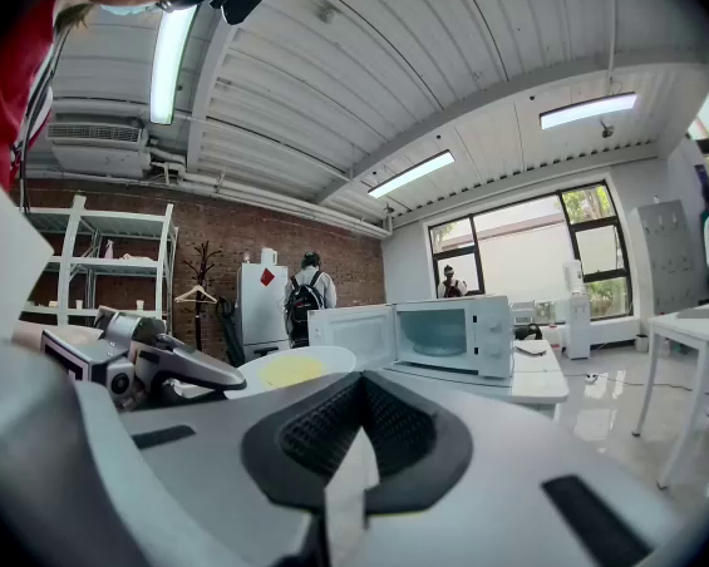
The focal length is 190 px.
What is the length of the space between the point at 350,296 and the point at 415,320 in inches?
99.29

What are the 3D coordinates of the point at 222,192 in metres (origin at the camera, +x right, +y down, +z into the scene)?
(-1.527, -1.037, 1.820)

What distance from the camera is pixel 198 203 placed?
180.6cm

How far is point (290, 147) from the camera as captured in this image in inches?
68.27

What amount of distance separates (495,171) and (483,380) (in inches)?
114.88

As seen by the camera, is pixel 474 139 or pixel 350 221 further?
pixel 350 221

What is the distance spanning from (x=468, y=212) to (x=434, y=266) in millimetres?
1102

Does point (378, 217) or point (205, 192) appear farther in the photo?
point (378, 217)

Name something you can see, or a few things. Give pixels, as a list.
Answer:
- plate (289, 366)

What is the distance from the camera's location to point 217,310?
6.086 feet

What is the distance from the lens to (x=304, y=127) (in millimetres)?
1489

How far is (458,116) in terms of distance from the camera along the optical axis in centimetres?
115.1

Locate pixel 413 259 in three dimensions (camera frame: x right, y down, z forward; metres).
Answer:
(1.101, -0.458, 3.420)

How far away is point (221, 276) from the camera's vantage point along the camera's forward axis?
1.960 m

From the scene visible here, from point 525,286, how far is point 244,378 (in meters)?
3.310

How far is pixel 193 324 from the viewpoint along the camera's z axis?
1.694 m

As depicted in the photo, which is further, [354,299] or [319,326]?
[354,299]

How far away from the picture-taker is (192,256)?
1749 millimetres
